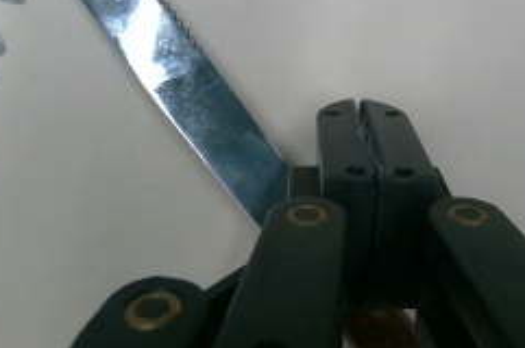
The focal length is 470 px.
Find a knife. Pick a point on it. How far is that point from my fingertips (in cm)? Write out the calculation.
Where the fingertips would meet: pixel (367, 188), depth ≈ 11.2 cm
Knife: pixel (157, 53), depth ≈ 10.6 cm
Forward = object depth − fingertip depth = 10.6 − 11.2 = -0.6 cm
Right of the fingertips ≈ -4.8 cm
Down from the fingertips ≈ -3.1 cm
Total distance = √(forward² + right² + down²) = √((-0.6)² + (-4.8)² + (-3.1)²) = 5.7 cm
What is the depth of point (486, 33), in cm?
11.0
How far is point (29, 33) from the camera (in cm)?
10.5
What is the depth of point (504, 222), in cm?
7.4
